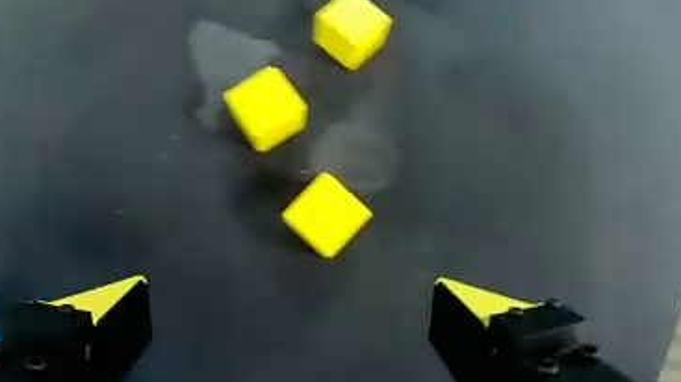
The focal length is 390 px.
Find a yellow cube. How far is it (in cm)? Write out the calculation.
Position in the image: (327, 216)
Edges: (302, 193), (352, 238)
Size in the image = √((352 − 302)² + (238 − 193)²) = 67 px
Physical size ≈ 3.3 cm
Distance = focal length × physical size / size in the image = 390 × 3.3 / 67 = 19.2 cm
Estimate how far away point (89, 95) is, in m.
0.240
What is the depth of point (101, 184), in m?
0.222
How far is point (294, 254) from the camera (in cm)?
20.8
